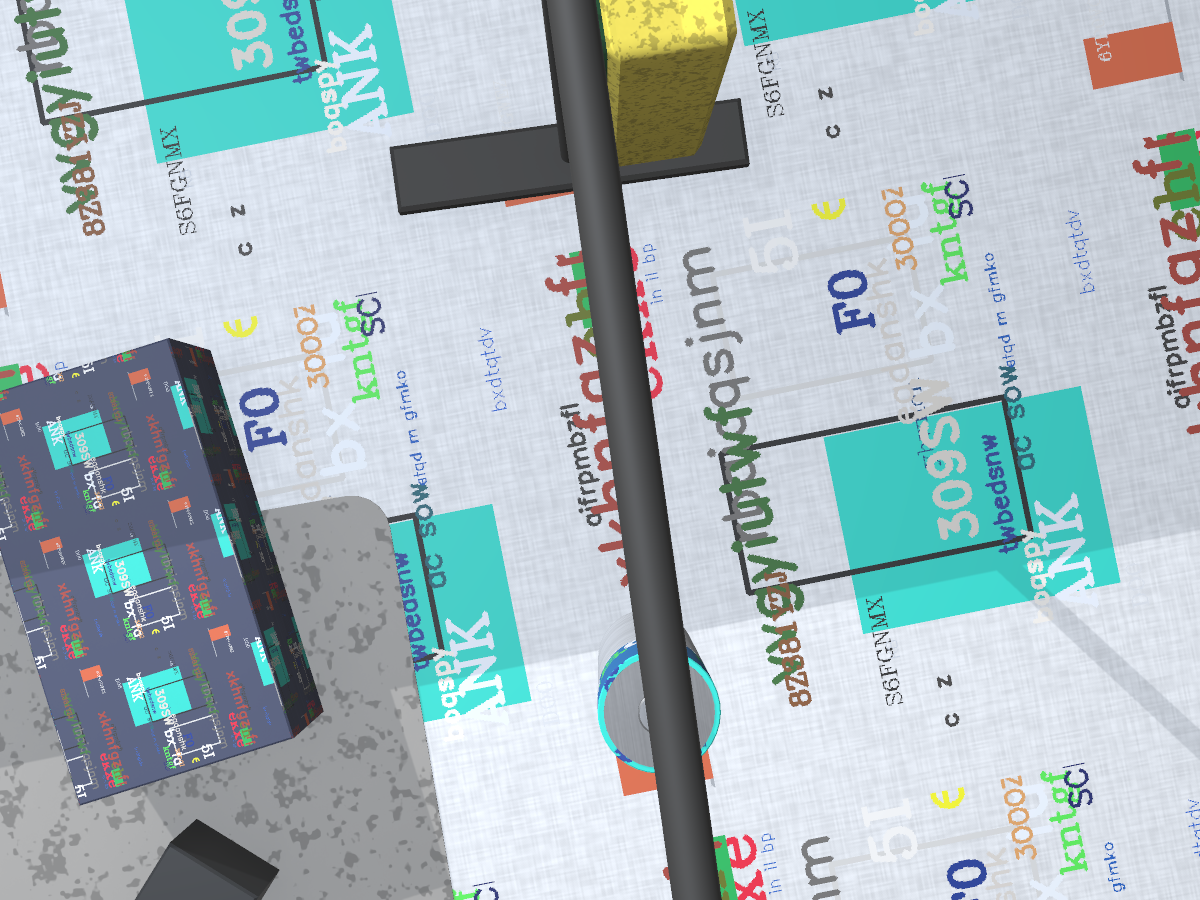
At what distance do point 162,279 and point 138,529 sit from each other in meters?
0.13

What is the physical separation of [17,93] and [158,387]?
0.578ft

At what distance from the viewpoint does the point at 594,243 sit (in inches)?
9.30

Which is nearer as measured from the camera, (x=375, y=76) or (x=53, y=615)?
(x=53, y=615)

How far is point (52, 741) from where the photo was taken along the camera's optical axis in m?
0.67

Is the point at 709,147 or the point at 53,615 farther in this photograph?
the point at 709,147

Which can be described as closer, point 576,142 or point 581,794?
point 576,142

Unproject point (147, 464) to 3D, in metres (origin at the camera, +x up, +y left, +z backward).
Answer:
(-0.006, 0.186, -0.608)

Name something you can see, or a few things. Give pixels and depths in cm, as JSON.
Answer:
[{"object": "box", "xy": [146, 570], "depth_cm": 60.8}]

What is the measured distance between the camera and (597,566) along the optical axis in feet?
2.22

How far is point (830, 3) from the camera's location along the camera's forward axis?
0.68m

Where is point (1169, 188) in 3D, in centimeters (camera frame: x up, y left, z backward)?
(12.0, -26.1, -67.8)

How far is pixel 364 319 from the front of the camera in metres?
0.68

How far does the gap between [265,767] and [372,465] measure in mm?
146

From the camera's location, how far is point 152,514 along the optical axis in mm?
608

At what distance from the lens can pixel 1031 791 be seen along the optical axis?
0.68 m

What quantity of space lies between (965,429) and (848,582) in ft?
0.29

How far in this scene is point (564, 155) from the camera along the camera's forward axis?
2.139ft
